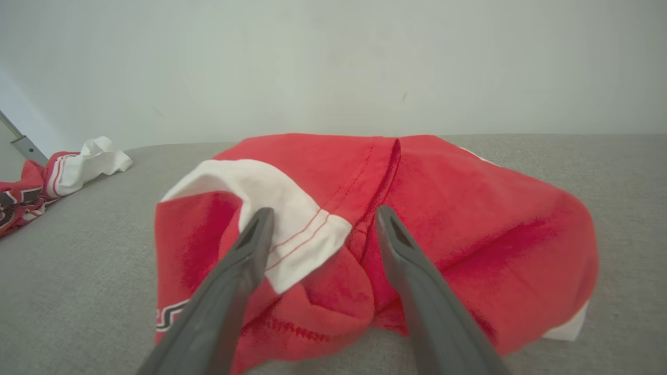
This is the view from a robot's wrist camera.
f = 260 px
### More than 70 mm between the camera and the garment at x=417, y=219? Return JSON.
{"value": true}

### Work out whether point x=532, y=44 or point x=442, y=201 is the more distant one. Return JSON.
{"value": "point x=532, y=44"}

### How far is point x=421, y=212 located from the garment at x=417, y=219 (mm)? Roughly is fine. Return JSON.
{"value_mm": 5}

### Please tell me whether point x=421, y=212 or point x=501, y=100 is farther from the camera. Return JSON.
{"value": "point x=501, y=100"}

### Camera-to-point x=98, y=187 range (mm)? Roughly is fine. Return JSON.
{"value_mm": 383}

